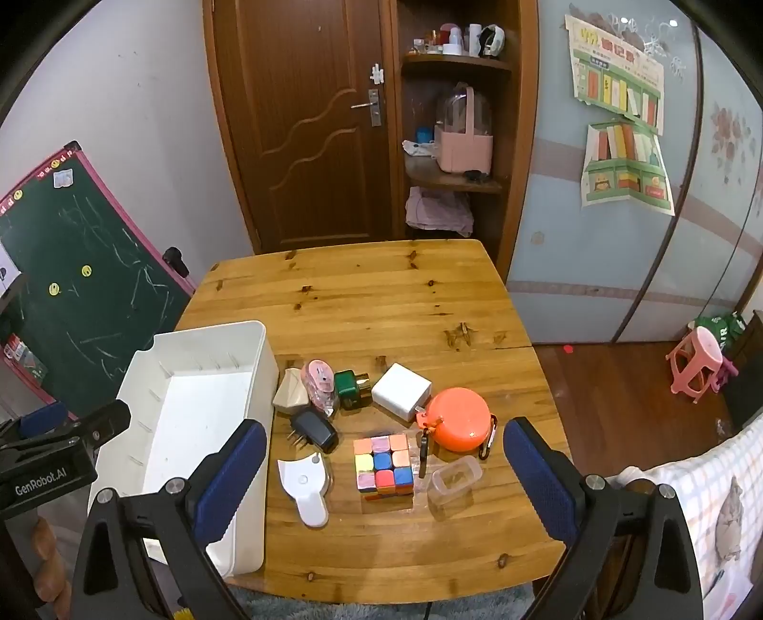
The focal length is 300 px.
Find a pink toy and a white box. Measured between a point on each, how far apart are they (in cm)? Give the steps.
Pink toy: pixel (316, 373), depth ~ 37.1 cm
White box: pixel (401, 390), depth ~ 34.9 cm
Gap across the image ~ 10.9 cm
Depth gap = 37.1 - 34.9 = 2.2 cm
Distance = sqrt(gap across the image**2 + depth gap**2) = sqrt(10.9**2 + 2.2**2) = 11.1 cm
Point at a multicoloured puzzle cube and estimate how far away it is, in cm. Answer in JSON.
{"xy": [382, 459], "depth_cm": 27.1}
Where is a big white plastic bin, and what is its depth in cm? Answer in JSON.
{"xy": [186, 390], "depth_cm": 39.3}
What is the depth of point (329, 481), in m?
0.306
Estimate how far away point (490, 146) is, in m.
0.768
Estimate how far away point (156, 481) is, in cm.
28.6
